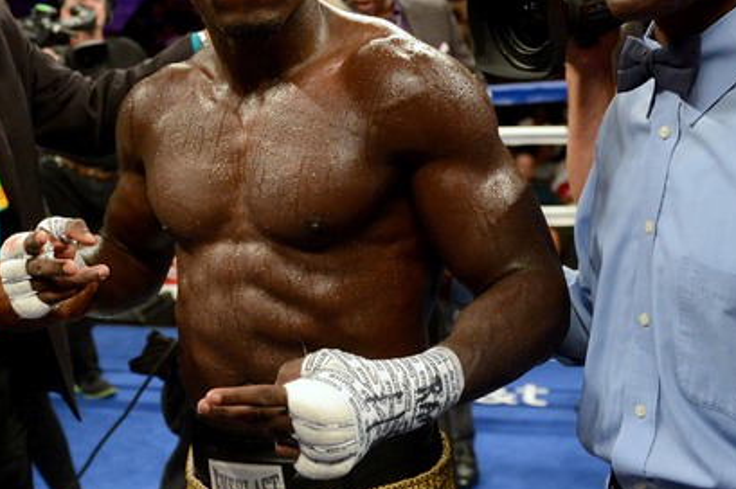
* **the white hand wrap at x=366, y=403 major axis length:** 0.18 metres
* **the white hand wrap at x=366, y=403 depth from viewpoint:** 1.64 metres
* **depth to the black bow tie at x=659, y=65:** 1.73 metres
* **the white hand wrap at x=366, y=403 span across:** 0.10 metres
